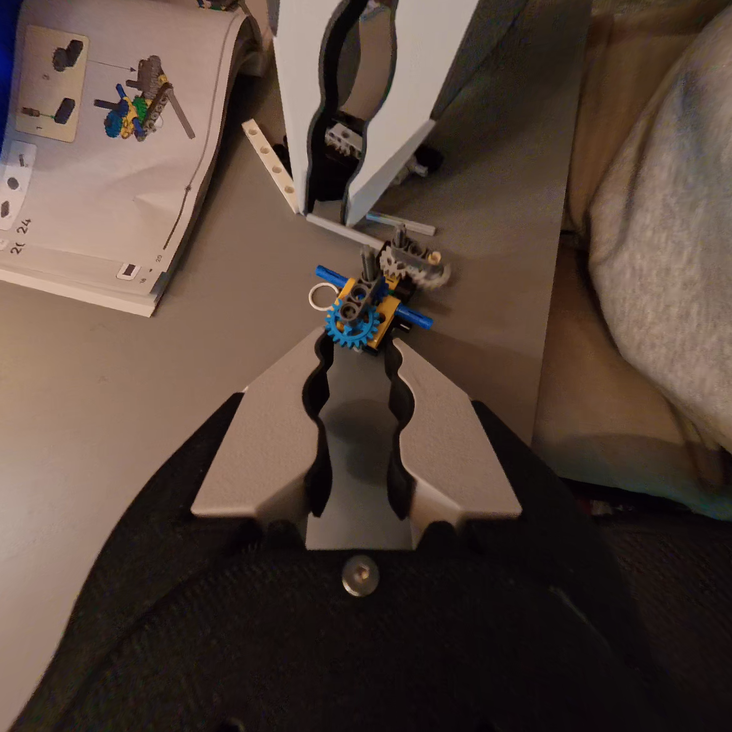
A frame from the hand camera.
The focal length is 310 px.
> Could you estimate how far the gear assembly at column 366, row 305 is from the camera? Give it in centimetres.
11.7
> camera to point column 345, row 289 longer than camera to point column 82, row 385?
no
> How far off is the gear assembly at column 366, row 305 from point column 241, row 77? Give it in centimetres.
20.5
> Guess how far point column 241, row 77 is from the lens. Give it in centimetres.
20.3
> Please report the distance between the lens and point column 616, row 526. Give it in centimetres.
14.2
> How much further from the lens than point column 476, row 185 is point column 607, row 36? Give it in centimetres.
4.2
